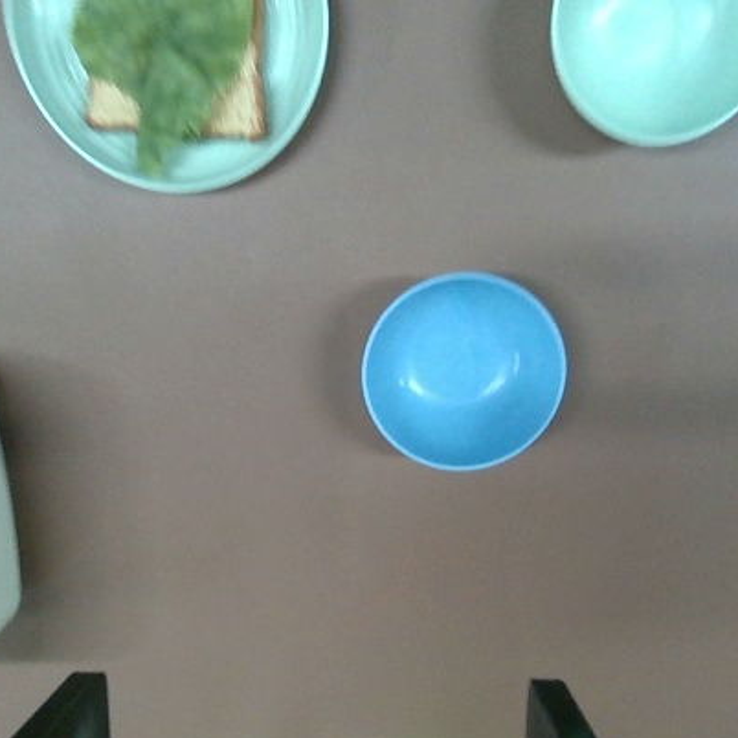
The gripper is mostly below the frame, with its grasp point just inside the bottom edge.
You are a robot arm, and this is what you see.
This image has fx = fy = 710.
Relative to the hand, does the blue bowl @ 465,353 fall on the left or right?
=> right
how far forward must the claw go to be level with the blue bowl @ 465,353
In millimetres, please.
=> roughly 361 millimetres
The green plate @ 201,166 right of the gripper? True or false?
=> false
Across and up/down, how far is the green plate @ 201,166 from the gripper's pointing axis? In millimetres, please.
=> left by 99 millimetres and up by 223 millimetres
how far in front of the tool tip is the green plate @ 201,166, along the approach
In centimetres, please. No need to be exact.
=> roughly 33 centimetres
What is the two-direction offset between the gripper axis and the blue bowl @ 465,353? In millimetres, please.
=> right by 83 millimetres and up by 100 millimetres
